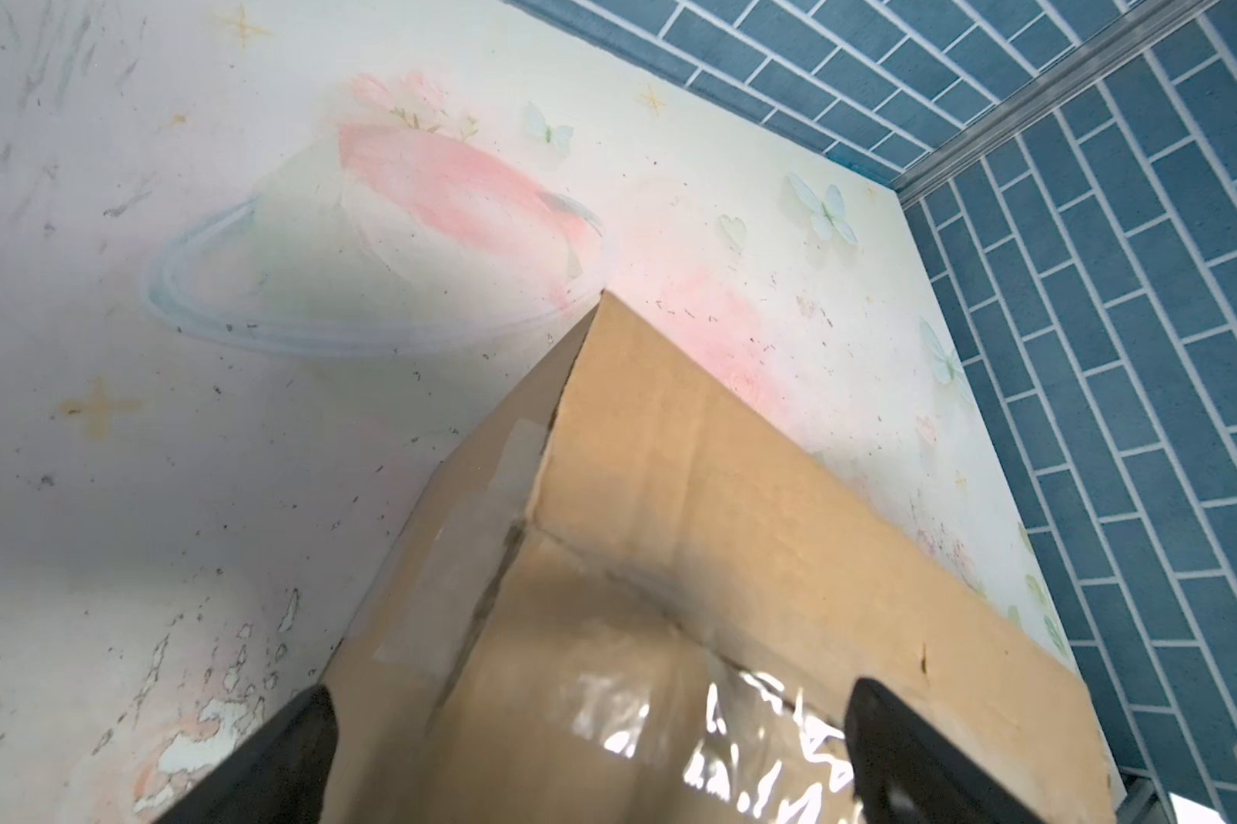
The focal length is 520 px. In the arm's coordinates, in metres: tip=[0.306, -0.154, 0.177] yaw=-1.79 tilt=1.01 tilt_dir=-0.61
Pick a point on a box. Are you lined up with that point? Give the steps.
Box: at (553, 713)
Going straight down, the gripper lands at: (561, 704)
Error right in the image ≈ -0.002 m
Error up in the image ≈ -0.001 m
Image right, in the arm's axes = (cos(yaw), sin(yaw)) = (cos(-1.79), sin(-1.79)) = (-0.217, -0.976)
Image up, in the arm's axes = (-sin(yaw), cos(yaw)) = (0.976, -0.217)
Move = error right × image right + error up × image up = -0.002 × (-0.217, -0.976) + (-0.001) × (0.976, -0.217) = (-0.001, 0.002) m
Target = tip + move = (0.306, -0.154) + (-0.001, 0.002) = (0.305, -0.152) m
Length of the move = √((-0.001)² + 0.002²) = 0.002 m
Lined up (within 0.02 m)? 0.002 < 0.02, so yes
